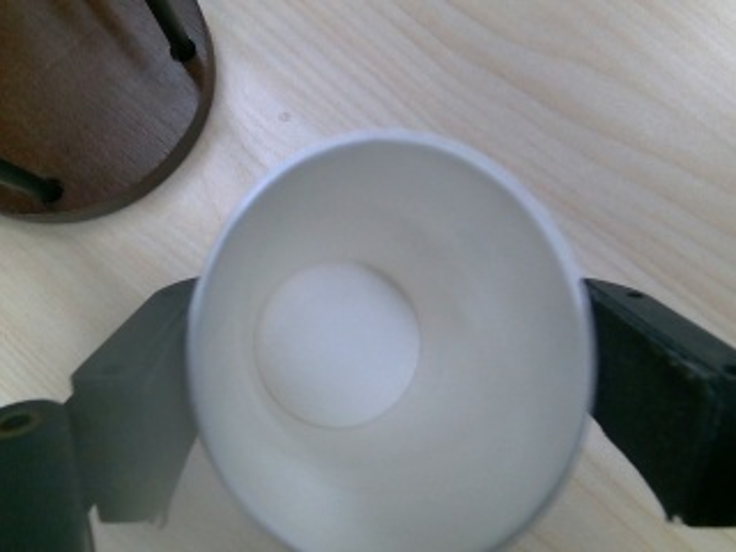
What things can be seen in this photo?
A white cup, dark gripper jaws, a round brown wooden piece with dark rods, and a light wood-grain surface.
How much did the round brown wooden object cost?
The photo can't show what it cost.
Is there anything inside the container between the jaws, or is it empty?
It looks empty.
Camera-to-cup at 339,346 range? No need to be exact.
160mm
